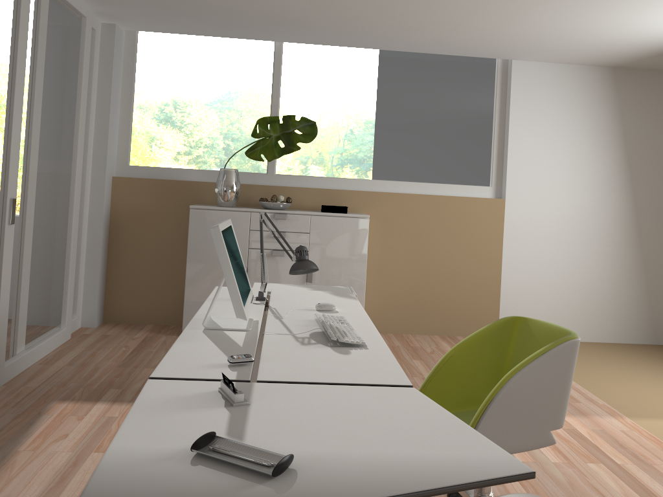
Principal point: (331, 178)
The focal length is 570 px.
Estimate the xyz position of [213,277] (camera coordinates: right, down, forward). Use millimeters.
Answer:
(-991, 832, 4777)

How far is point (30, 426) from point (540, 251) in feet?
14.2

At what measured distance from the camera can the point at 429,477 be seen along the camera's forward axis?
119 cm

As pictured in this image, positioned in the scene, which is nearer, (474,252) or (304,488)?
(304,488)

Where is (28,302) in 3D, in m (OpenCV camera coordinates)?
(-2.00, 0.82, 3.76)

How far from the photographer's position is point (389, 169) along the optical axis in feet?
17.7

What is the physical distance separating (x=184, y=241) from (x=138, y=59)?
1.73 m

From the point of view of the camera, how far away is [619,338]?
17.8ft

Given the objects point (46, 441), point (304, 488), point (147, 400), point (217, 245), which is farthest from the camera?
point (46, 441)

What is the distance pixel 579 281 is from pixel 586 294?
14 cm

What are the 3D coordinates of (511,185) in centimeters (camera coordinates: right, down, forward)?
(170, 7, 537)

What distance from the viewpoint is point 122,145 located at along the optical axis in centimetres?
520

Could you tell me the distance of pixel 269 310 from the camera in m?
2.73

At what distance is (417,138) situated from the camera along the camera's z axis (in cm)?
543

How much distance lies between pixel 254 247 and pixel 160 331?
109 cm

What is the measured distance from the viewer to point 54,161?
160 inches

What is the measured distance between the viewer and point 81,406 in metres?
3.19

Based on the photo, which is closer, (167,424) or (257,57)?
(167,424)

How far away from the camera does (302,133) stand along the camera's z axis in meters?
5.35

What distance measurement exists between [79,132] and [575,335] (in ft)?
12.5

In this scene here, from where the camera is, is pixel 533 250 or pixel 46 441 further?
pixel 533 250

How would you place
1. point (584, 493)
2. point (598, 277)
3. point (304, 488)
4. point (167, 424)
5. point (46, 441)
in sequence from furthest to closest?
point (598, 277) > point (46, 441) > point (584, 493) > point (167, 424) > point (304, 488)

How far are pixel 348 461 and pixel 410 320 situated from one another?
13.6 feet
